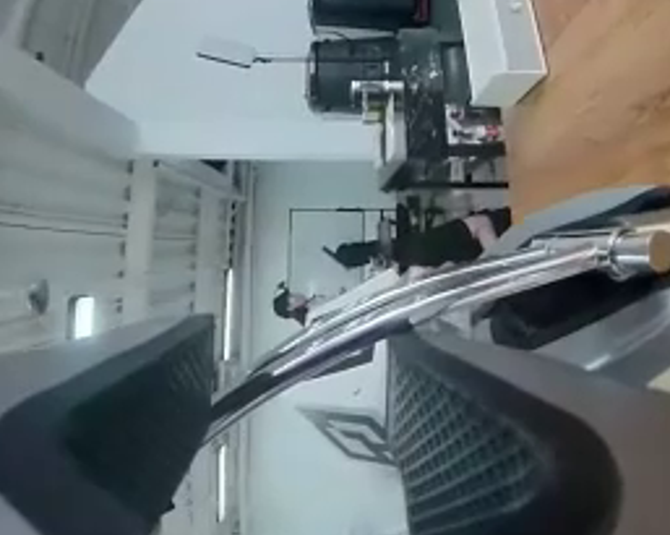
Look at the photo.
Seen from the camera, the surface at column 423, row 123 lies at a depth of 4.3 feet.
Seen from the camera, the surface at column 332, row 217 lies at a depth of 16.2 feet.
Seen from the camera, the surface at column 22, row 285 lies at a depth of 6.8 feet.
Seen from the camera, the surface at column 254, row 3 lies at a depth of 10.5 feet.
